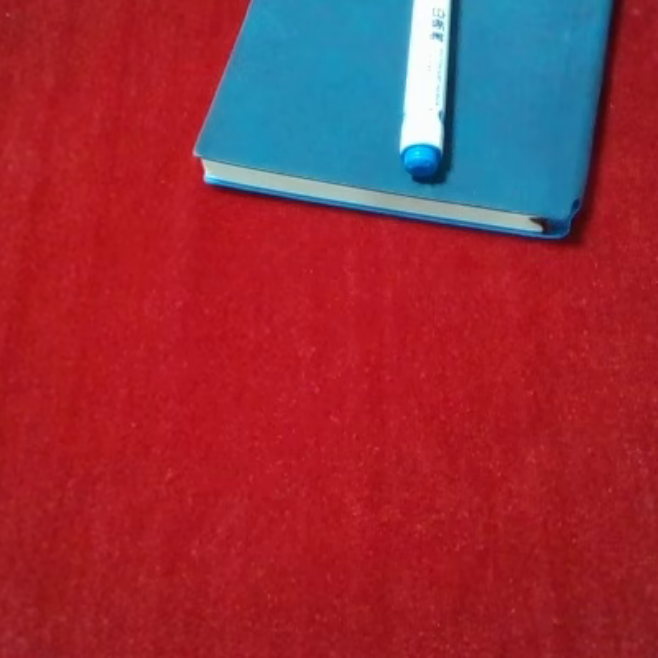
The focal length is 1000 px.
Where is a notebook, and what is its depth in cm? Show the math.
Location: (306, 111)
Edges: (251, 3), (604, 56)
Span in the image = √((604 − 251)² + (56 − 3)²) = 357 px
True span ≈ 15.4 cm
Distance from the camera = focal length × true span ÷ span in the image = 1000 × 15.4 ÷ 357 = 43.1 cm
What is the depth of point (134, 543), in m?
0.347
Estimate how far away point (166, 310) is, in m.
0.394
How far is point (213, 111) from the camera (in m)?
0.418
